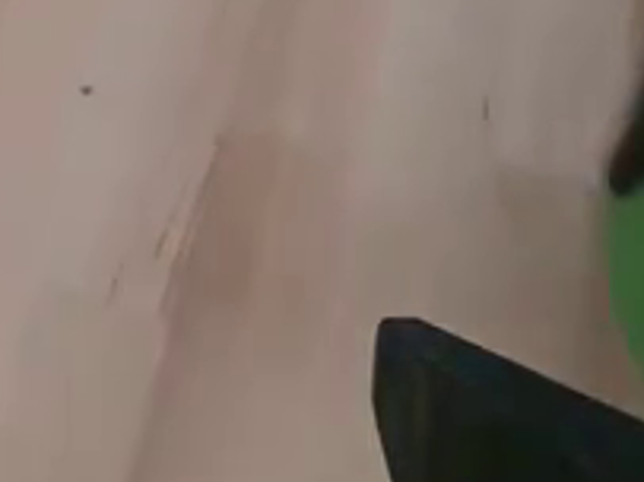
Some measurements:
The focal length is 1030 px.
Operator: Find the distance between pixel column 496, row 90 and pixel column 540, row 461. (in centimetres) Use a full sentence.
Robot: Pixel column 540, row 461 lies at a distance from pixel column 496, row 90 of about 32.1 centimeters.
Operator: How far is pixel column 537, row 277 from me, looking through this camera in centimetres? Use a full sentence.
Robot: Along the camera's viewing axis, pixel column 537, row 277 is 36.5 centimeters out.
Operator: Range to pixel column 188, row 195 in centimetres? Use a full sentence.
Robot: From where the picture was taken, pixel column 188, row 195 is about 34.9 centimeters away.
Operator: Note to self: check how much farther pixel column 626, row 302 is from the camera than pixel column 540, row 461. (in centimetres) Use a full sentence.
Robot: The camera's distance to pixel column 626, row 302 is greater than its distance to pixel column 540, row 461 by 19.9 centimeters.
Operator: Looking at this photo, what's the depth of pixel column 483, row 125 in centimetres? Use a full sentence.
Robot: The z-distance from the camera to pixel column 483, row 125 is 38.6 centimeters.
